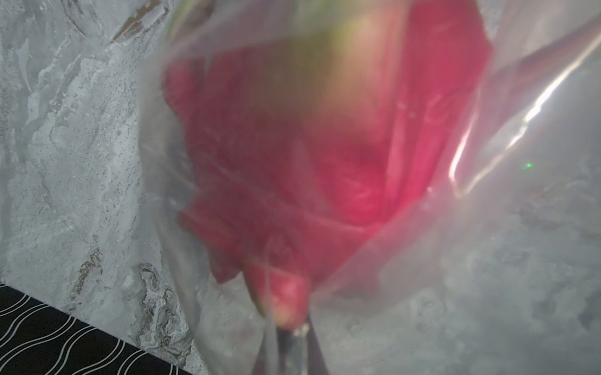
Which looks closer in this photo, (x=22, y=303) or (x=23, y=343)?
(x=23, y=343)

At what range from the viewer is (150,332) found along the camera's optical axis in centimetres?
24.0

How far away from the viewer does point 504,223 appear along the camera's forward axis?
14.3cm

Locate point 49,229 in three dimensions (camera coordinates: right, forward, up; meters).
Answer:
(-0.253, 0.225, -0.040)

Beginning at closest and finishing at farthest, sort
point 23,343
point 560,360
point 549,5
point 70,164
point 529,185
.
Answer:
point 549,5, point 529,185, point 560,360, point 70,164, point 23,343

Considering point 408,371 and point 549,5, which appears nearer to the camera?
point 549,5

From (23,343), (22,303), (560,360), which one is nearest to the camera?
(560,360)

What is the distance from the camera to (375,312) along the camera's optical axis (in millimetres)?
179

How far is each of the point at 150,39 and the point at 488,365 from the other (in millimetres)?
323

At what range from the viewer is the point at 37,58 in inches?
6.74

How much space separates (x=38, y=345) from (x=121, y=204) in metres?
0.263

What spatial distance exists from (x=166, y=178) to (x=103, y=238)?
0.333 ft

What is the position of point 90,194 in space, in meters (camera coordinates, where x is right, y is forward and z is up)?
(-0.188, 0.201, -0.006)

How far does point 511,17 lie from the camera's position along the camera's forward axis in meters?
0.113

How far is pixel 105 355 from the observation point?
0.296 meters

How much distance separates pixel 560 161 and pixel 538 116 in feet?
0.091

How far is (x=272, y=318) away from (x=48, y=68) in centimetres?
24.4

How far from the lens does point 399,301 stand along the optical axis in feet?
0.566

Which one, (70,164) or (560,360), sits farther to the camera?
(70,164)

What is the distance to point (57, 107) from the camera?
0.594 feet

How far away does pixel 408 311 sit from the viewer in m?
0.174

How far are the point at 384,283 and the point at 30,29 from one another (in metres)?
0.319

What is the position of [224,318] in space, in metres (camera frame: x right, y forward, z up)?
(-0.070, 0.213, -0.113)
